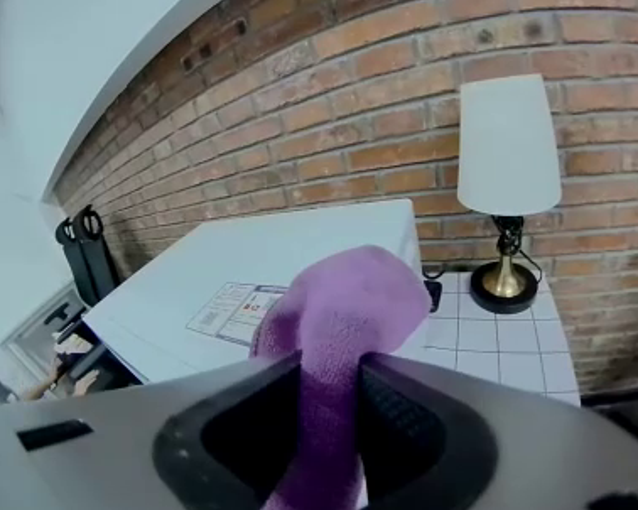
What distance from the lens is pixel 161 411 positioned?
2.29 inches

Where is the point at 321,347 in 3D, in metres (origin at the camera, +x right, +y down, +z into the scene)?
(0.001, 0.038, 0.102)

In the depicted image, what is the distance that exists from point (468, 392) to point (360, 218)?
10.21 inches

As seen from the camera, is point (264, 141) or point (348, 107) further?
point (264, 141)

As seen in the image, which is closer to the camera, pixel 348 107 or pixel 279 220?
pixel 279 220

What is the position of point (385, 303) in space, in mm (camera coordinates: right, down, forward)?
(30, 22, 113)

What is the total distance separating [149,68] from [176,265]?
65.6cm

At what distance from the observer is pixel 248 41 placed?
1.409 ft

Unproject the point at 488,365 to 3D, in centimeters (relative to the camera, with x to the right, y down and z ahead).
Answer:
(26.0, 17.8, 33.9)

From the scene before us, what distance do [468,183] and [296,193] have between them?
40.5 centimetres

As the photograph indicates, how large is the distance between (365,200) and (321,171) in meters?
0.119

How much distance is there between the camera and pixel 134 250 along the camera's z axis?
1319 mm

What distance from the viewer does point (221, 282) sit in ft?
0.949

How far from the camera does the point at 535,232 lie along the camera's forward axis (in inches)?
16.75

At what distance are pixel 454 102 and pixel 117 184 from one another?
1361 mm

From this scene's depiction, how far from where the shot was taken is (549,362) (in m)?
0.295

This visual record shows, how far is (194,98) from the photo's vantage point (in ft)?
1.866

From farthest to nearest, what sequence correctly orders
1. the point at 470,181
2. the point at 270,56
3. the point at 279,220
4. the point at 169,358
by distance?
the point at 270,56, the point at 279,220, the point at 470,181, the point at 169,358

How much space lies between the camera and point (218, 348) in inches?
7.80

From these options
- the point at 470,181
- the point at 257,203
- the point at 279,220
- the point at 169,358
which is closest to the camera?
the point at 169,358

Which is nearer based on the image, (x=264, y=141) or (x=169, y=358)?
(x=169, y=358)

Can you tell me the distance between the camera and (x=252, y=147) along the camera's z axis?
592mm

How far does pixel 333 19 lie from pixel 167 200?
2.720 ft
